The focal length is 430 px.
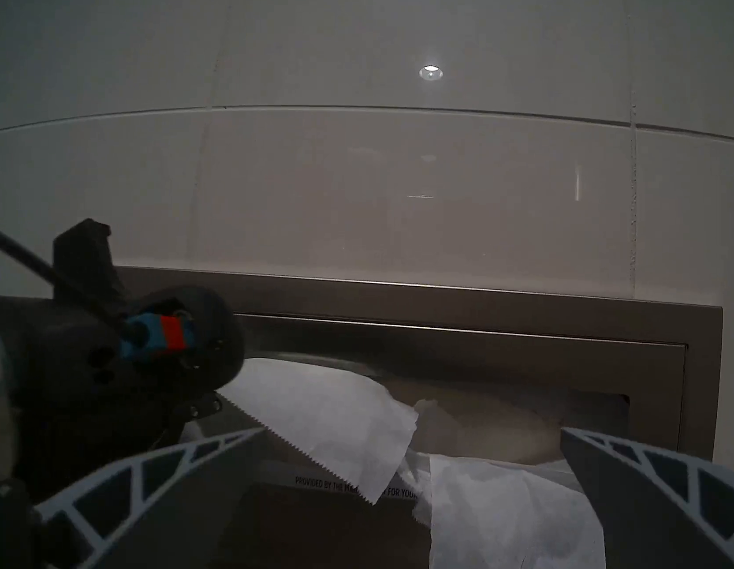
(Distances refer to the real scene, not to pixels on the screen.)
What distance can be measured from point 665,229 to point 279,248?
248 millimetres

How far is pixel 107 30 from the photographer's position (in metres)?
0.330

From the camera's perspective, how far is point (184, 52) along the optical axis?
0.314m

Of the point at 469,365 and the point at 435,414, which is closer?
the point at 469,365

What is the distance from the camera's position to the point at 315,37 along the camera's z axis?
299mm

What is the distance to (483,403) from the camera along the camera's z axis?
281mm

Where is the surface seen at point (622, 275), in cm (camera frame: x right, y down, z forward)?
(15.8, -0.8, 24.8)

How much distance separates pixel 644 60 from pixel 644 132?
56 mm

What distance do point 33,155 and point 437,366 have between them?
350 mm

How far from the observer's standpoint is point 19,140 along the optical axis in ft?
1.075

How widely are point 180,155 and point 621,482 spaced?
316 mm

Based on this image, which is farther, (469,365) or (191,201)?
(191,201)

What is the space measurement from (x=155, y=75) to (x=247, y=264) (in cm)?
16.6

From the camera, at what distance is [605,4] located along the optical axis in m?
0.272

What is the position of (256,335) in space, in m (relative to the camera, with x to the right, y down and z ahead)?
(-0.070, 0.031, 0.271)

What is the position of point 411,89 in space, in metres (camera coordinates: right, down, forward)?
(0.028, -0.130, 0.283)

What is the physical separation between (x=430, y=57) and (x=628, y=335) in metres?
0.221

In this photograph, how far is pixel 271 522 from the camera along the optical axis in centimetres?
26.1

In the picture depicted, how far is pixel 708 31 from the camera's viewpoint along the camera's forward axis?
0.849ft

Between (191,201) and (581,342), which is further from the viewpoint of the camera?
(191,201)

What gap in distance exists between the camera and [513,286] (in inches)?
10.11
